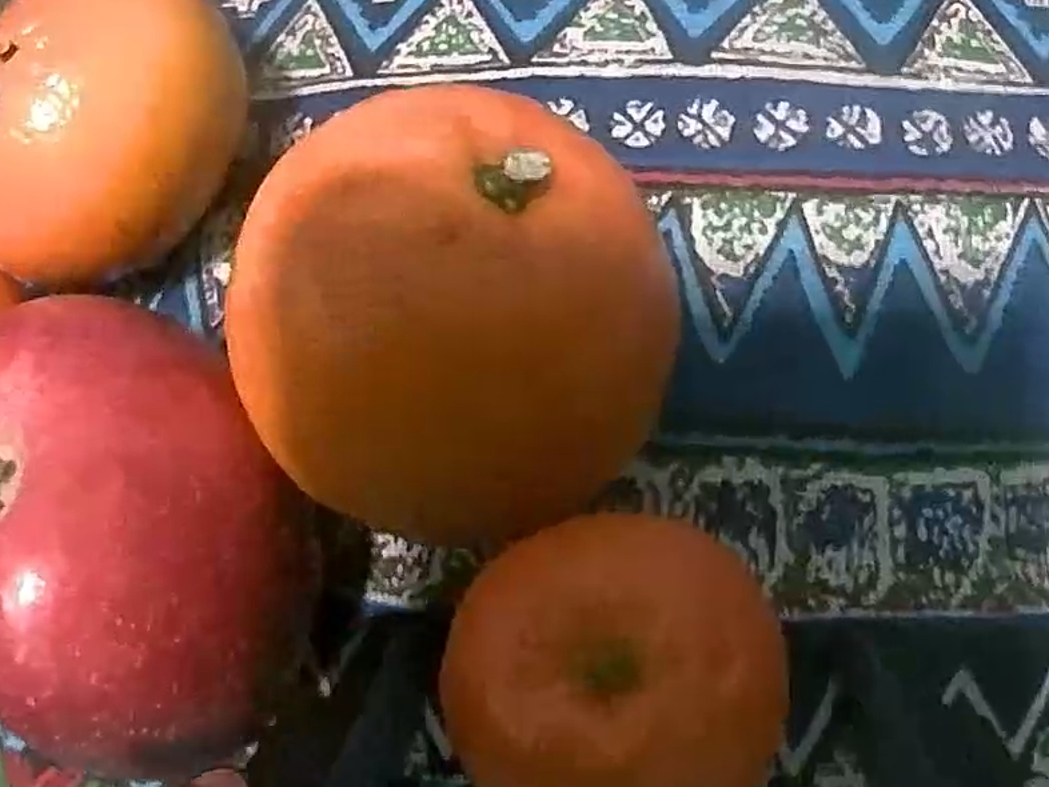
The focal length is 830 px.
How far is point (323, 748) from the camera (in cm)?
8.1
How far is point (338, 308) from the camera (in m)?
0.092
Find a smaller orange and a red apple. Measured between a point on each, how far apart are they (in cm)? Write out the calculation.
Smaller orange: at (611, 679), depth ~ 8.9 cm
Red apple: at (115, 559), depth ~ 8.5 cm
Offset in the image plane ~ 6.1 cm
Depth offset = 8.9 - 8.5 = 0.4 cm
Total distance = sqrt(offset in the image plane**2 + depth offset**2) = sqrt(6.1**2 + 0.4**2) = 6.1 cm
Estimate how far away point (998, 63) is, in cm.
14.7
